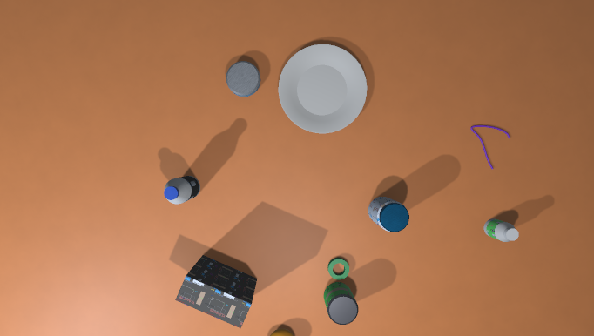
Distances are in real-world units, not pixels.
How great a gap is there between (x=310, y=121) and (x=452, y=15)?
44.9 centimetres

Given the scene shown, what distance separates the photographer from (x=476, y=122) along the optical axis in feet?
3.77

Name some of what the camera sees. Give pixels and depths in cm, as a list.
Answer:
- plate (322, 89): 113.0 cm
- box (218, 291): 94.3 cm
- bottle (181, 189): 98.1 cm
- can (340, 303): 104.0 cm

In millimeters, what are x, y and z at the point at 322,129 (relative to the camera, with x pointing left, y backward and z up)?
(-64, -1118, 98)

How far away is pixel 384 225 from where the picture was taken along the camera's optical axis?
1010 millimetres

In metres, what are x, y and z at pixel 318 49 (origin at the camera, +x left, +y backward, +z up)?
(-0.053, -1.112, 0.297)

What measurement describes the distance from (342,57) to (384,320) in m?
0.69

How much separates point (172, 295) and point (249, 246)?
24.0cm

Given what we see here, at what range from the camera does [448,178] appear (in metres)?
1.15

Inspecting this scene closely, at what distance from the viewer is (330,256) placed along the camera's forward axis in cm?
114.7

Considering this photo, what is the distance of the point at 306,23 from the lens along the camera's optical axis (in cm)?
112.8

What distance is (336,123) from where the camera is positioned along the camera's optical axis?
1.12 m

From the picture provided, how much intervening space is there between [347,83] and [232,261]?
548 millimetres

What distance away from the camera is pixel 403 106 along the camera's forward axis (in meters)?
1.14

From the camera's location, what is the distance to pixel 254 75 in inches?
43.05
